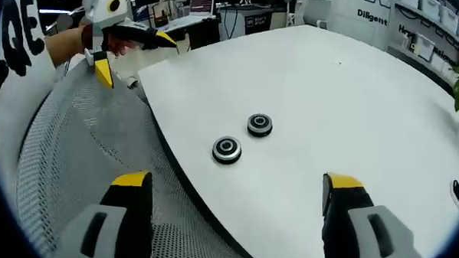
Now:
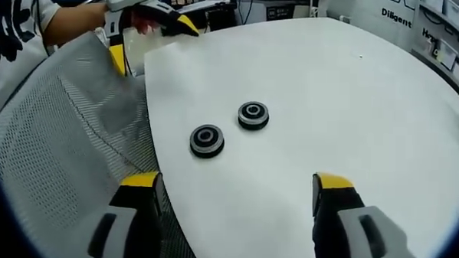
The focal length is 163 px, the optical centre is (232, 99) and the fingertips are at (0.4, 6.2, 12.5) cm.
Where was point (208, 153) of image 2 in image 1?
[230, 160]
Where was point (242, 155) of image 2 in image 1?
[257, 161]
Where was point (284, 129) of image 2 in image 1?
[288, 135]
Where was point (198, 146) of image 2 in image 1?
[221, 154]
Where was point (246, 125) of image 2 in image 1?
[255, 133]
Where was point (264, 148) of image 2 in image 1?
[274, 154]
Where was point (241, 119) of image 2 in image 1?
[251, 128]
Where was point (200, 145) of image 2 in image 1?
[222, 153]
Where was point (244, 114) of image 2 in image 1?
[253, 124]
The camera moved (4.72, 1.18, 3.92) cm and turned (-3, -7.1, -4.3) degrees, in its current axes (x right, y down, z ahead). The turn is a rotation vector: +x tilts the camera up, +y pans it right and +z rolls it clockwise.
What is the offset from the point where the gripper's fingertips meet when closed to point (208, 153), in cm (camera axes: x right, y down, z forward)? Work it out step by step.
Same point in image 1: (230, 160)
Lens distortion: small
Without the rotation = (230, 160) rotated by (3, 7.1, 4.3) degrees = (246, 151)
Parallax in x = 246 - 208 = 38 px
Pixels from centre = 246 - 232 = 14 px
Depth = (focal length * move right - pixels from centre * move ahead) / parallax = (163 * 4.72 - 14 * 3.92) / 38 = (769.36 - 54.88) / 38 = 714.48 / 38 = 18.8 cm
Right of the camera: about -2.9 cm
Down from the camera: about 6.6 cm
From the fingertips = (right, down, depth) - fingertips = (-2.9, 6.6, 18.8) - (0.4, 6.2, 12.5) = (-3.3, 0.4, 6.3) cm
Would closing now pinch that exact spot? no
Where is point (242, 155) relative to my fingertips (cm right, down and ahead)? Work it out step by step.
Same point in image 1: (257, 161)
Lens distortion: small
Without the rotation = (257, 161) rotated by (3, 7.1, 4.3) degrees = (273, 155)
Parallax in x = 273 - 242 = 31 px
Pixels from centre = 273 - 232 = 41 px
Depth = (focal length * move right - pixels from centre * move ahead) / parallax = (163 * 4.72 - 41 * 3.92) / 31 = (769.36 - 160.72) / 31 = 608.64 / 31 = 19.6 cm
Right of the camera: about 1.3 cm
Down from the camera: about 7.1 cm
From the fingertips = (right, down, depth) - fingertips = (1.3, 7.1, 19.6) - (0.4, 6.2, 12.5) = (0.9, 0.9, 7.1) cm
Would closing now pinch that exact spot? no
